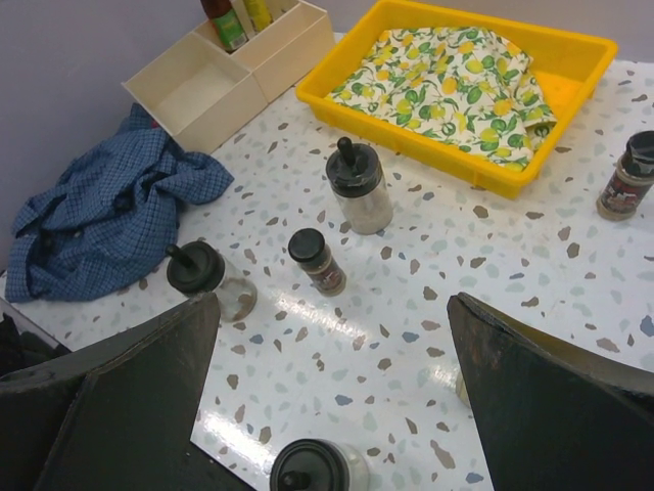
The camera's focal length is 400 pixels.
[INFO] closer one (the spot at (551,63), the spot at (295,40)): the spot at (551,63)
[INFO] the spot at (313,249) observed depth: 16.6 inches
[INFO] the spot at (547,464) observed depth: 3.1 inches
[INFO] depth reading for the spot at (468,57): 21.3 inches
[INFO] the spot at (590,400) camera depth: 2.6 inches
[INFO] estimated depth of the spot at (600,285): 16.9 inches
